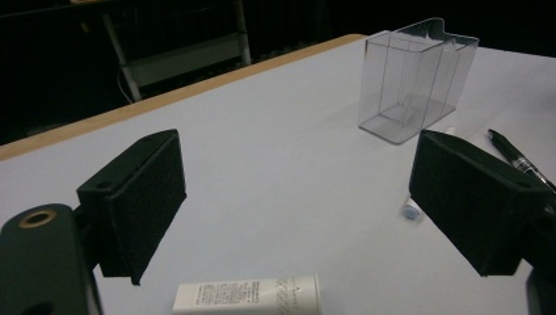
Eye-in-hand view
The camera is 7.5 in above the table.
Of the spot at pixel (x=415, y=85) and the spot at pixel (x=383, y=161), the spot at pixel (x=415, y=85) is higher.
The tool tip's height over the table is 4.7 in.
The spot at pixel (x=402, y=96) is 2.3 in above the table.
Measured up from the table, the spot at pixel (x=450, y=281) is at 0.0 in.
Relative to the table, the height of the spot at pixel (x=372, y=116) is 1.0 in.
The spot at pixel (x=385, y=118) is 1.1 in above the table.
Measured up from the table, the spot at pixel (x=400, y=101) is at 2.1 in.
